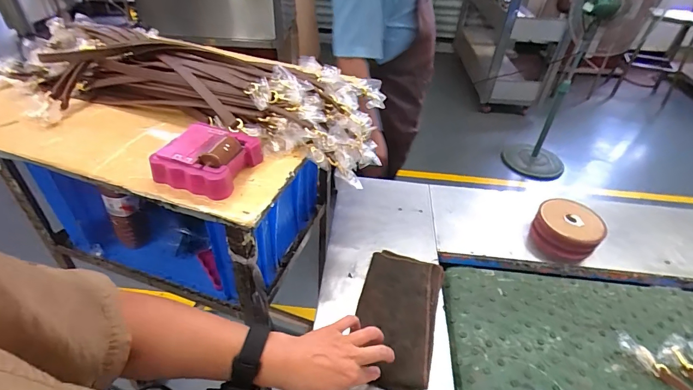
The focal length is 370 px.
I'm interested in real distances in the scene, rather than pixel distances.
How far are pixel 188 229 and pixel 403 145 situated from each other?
0.841 m

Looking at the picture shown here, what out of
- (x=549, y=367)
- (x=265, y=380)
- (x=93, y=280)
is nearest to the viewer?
(x=93, y=280)

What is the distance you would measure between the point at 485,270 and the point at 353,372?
0.369m

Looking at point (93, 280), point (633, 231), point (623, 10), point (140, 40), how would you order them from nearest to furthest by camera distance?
1. point (93, 280)
2. point (140, 40)
3. point (633, 231)
4. point (623, 10)

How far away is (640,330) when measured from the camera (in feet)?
2.062

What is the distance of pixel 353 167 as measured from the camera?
1.962 feet

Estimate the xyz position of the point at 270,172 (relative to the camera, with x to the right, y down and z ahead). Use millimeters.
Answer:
(-106, -31, 520)

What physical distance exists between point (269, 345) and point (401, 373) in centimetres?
20.2

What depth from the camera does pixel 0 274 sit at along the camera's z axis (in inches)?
9.51

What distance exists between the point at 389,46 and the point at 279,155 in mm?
796

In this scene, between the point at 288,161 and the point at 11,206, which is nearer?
the point at 288,161

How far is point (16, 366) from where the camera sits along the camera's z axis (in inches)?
7.44

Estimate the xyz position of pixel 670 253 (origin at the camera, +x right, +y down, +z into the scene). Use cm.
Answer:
(64.3, 11.5, 73.7)

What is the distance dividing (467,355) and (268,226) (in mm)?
410

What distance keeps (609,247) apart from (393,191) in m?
0.435

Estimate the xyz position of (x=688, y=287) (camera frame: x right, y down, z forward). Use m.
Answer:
(0.640, 0.172, 0.694)

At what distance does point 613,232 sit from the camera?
2.440 feet

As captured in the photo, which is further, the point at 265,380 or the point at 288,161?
the point at 288,161

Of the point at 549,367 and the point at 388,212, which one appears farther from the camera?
the point at 388,212

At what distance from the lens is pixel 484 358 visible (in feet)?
1.886

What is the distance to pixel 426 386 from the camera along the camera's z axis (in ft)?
1.663

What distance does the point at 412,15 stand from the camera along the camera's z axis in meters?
1.104

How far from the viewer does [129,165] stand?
509 mm
